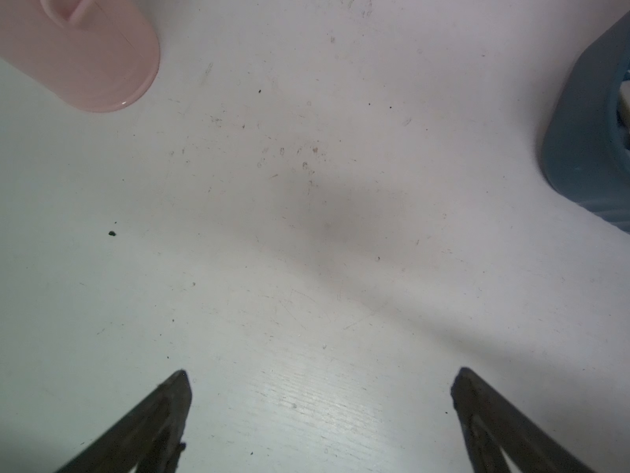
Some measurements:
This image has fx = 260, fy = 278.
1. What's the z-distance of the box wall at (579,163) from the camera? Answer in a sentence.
Along the camera's viewing axis, the box wall at (579,163) is 7.0 in out.
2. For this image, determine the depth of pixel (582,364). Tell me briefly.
Pixel (582,364) appears at a camera distance of 8.2 in.
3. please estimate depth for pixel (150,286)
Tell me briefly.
Looking through the camera, pixel (150,286) is about 8.2 in away.
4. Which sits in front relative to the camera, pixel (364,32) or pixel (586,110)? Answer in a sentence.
Comparing pixel (364,32) with pixel (586,110), the nearer to the camera is pixel (586,110).
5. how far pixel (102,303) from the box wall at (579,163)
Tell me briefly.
Straight-line distance, pixel (102,303) to the box wall at (579,163): 14.2 in.
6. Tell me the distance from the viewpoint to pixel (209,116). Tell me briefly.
In camera coordinates, pixel (209,116) has a depth of 8.6 in.
